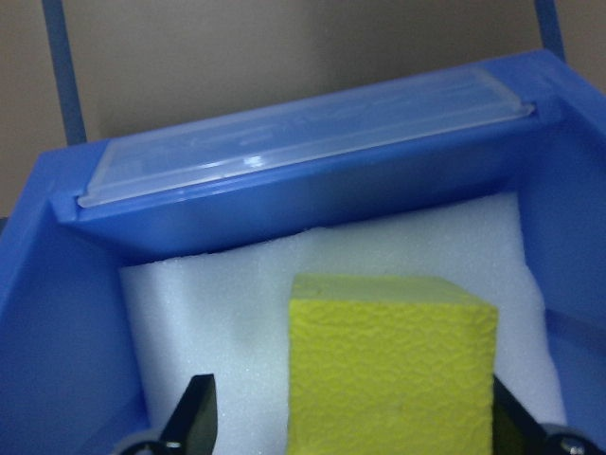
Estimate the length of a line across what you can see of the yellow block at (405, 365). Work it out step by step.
Actual span ≈ 5.7 cm
Endpoints: (289, 364), (493, 367)
Span in the image = √((493 - 289)² + (367 - 364)²) = 204 px
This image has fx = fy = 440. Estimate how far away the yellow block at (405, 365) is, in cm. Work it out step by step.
Distance from the camera = focal length · actual span / span in the image = 440 · 5.7 / 204 = 12.3 cm
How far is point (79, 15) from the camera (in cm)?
22.0
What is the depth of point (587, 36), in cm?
21.5
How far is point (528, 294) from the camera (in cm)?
18.4
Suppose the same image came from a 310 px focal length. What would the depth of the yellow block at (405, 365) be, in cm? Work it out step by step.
Distance from the camera = focal length · actual span / span in the image = 310 · 5.7 / 204 = 8.7 cm
